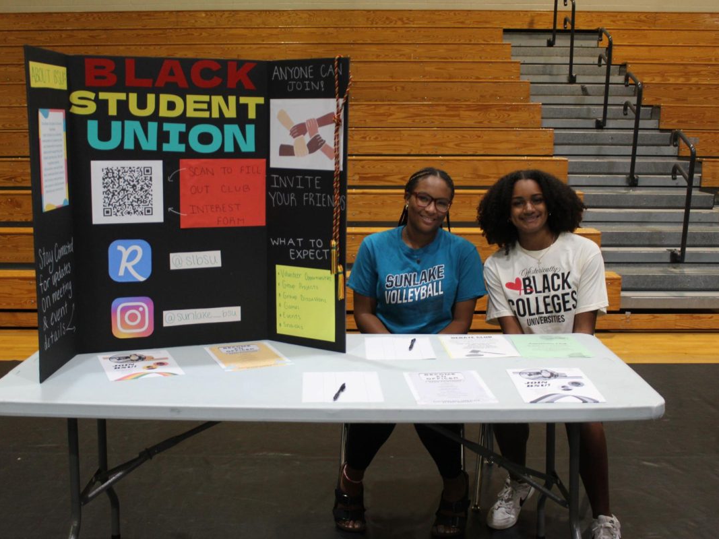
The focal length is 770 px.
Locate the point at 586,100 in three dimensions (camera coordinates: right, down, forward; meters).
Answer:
(1.87, -1.39, 6.41)

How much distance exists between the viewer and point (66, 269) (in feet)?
6.68

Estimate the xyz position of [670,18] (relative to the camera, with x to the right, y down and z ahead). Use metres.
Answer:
(2.94, -2.37, 7.36)

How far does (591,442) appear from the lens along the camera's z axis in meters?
2.28

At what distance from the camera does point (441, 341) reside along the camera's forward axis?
230cm

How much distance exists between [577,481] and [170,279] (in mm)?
1230

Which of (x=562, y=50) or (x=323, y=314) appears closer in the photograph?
(x=323, y=314)

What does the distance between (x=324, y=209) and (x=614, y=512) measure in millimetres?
1434

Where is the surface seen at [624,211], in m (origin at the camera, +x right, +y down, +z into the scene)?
(1.81, -0.40, 5.33)

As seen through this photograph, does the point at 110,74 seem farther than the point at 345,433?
No

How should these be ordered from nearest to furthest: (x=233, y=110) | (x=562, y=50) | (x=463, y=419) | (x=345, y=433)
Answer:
(x=463, y=419) → (x=233, y=110) → (x=345, y=433) → (x=562, y=50)

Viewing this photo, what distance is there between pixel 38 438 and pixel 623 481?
7.45ft

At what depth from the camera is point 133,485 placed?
2.77m

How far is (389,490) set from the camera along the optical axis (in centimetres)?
277

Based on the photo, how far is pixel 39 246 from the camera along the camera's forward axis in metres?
1.83

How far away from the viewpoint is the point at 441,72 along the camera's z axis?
21.3 feet

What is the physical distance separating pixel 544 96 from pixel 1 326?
177 inches

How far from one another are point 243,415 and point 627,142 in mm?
5024

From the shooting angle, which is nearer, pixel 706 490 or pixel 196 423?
pixel 706 490

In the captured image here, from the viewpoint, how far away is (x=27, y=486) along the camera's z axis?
107 inches

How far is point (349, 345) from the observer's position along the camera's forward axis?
7.48 feet

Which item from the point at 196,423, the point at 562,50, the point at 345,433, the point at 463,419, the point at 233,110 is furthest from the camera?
the point at 562,50

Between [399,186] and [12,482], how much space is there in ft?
10.8
